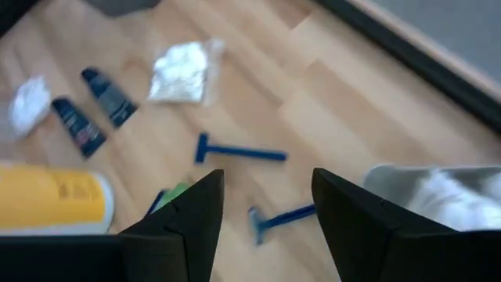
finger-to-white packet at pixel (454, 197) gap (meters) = 0.176
